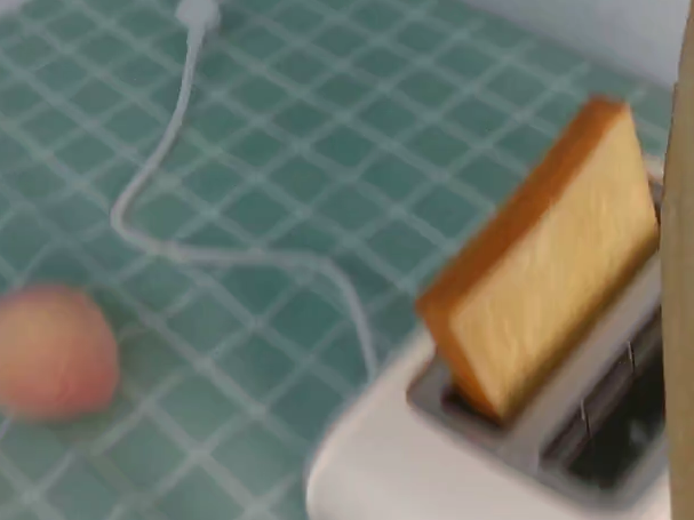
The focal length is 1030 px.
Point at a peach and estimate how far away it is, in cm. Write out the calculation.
Position in the image: (42, 369)
Edges: (34, 286), (46, 421)
Size in the image = sqrt((46 - 34)^2 + (421 - 286)^2) = 136 px
Actual size ≈ 7.2 cm
Depth = focal length * actual size / size in the image = 1030 * 7.2 / 136 = 54.5 cm
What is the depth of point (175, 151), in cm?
73.3
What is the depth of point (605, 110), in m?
0.374
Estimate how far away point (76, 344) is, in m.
0.547
